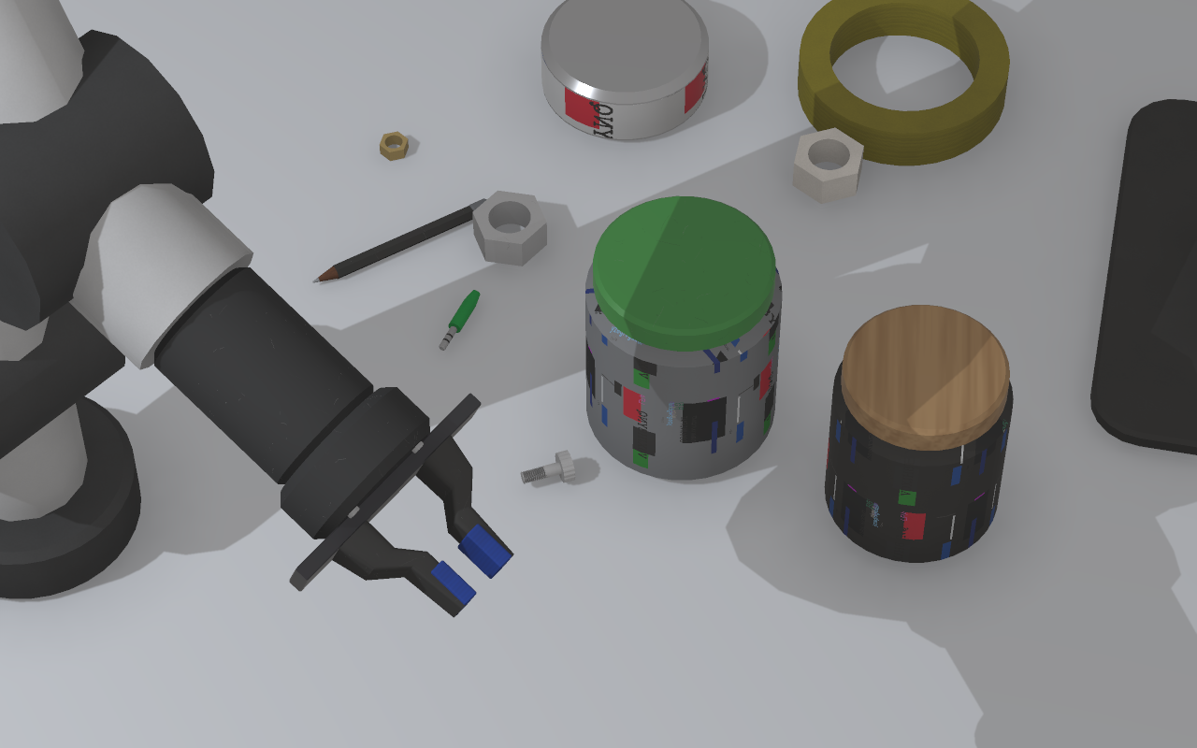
distance from the jar @ (682, 338) to the plug @ (460, 318)	0.17m
distance camera to the nut @ (831, 151)	1.65m
foreground pick, pixel (803, 35) vs the jar @ (682, 338)	The jar @ (682, 338)
the plug @ (460, 318) depth (from camera)	1.58m
pixel (151, 64) depth estimate	1.18m
distance from camera to pixel (58, 471)	1.46m
extra camera distance pixel (655, 645) compared to pixel (248, 279)	0.29m
depth of pixel (941, 56)	1.70m
